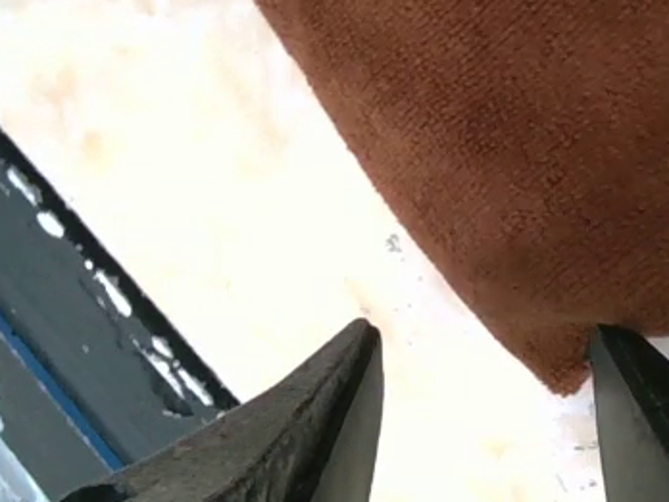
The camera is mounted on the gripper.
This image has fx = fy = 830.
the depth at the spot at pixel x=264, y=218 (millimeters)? It's 213 millimeters away.
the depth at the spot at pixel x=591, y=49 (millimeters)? It's 124 millimeters away.
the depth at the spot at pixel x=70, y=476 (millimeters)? It's 324 millimeters away.
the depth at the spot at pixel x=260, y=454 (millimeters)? It's 89 millimeters away.
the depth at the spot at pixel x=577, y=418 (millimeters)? It's 168 millimeters away.
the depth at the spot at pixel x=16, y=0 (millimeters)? It's 252 millimeters away.
